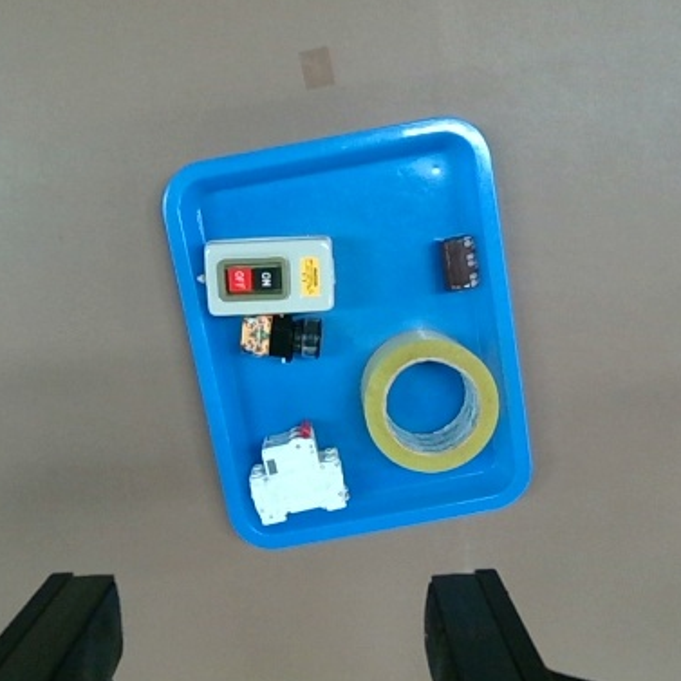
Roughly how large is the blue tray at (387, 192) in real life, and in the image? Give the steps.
Actual size ≈ 33.1 cm
Edges: (318, 141), (389, 529)
Size in the image = √((389 - 318)² + (529 - 141)²) = 394 px
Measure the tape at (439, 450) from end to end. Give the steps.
Actual size ≈ 11.9 cm
Edges: (376, 351), (478, 453)
Size in the image = √((478 - 376)² + (453 - 351)²) = 144 px
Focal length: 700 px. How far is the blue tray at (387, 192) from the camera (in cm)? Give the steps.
Distance from the camera = focal length · actual size / size in the image = 700 · 33.1 / 394 = 58.8 cm
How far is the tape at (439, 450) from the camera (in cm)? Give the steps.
Distance from the camera = focal length · actual size / size in the image = 700 · 11.9 / 144 = 57.8 cm
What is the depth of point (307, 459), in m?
0.588
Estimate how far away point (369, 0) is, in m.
0.554
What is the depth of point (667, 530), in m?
0.649
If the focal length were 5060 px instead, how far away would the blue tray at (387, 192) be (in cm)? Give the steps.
Distance from the camera = focal length · actual size / size in the image = 5060 · 33.1 / 394 = 425.1 cm
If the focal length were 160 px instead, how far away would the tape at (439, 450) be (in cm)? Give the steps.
Distance from the camera = focal length · actual size / size in the image = 160 · 11.9 / 144 = 13.2 cm
